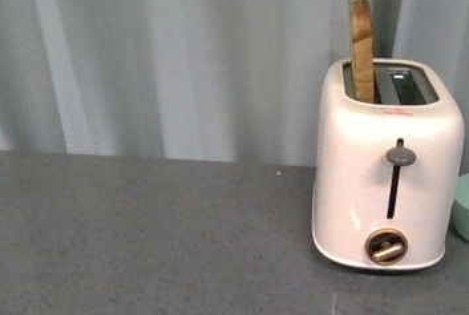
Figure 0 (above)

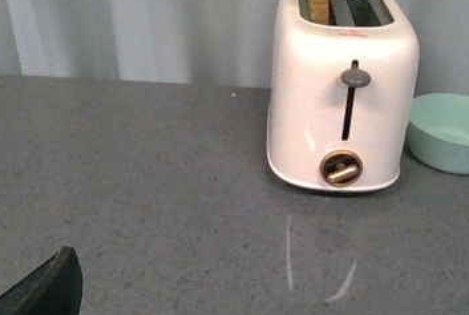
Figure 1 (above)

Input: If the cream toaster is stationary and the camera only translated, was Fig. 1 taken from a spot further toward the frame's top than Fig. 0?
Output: no
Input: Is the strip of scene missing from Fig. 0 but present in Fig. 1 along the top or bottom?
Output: bottom
